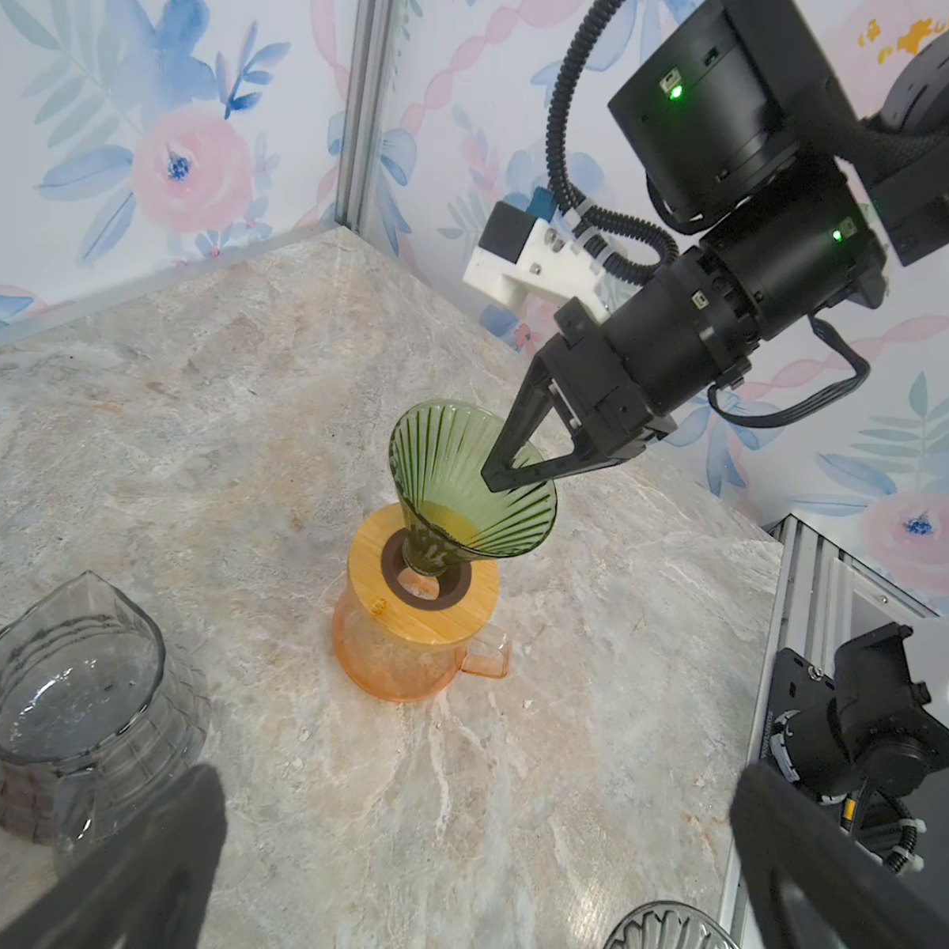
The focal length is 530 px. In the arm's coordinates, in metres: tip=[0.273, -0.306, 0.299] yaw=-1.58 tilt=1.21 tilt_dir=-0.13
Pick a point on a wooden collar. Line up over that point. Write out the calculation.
Wooden collar: pixel (451, 591)
Going straight down, the gripper lands at: (326, 932)
Error right in the image ≈ 0.043 m
Error up in the image ≈ 0.159 m
Image right, in the arm's axes = (cos(yaw), sin(yaw)) = (cos(-1.58), sin(-1.58)) = (-0.009, -1.000)
Image up, in the arm's axes = (-sin(yaw), cos(yaw)) = (1.000, -0.009)
Move = error right × image right + error up × image up = 0.043 × (-0.009, -1.000) + 0.159 × (1.000, -0.009) = (0.159, -0.044) m
New position = tip + move = (0.273, -0.306) + (0.159, -0.044) = (0.432, -0.350) m
Distance to move = √(0.159² + (-0.044)²) = 0.165 m
Lined up already (within 0.02 m)? 0.165 ≥ 0.02, so no
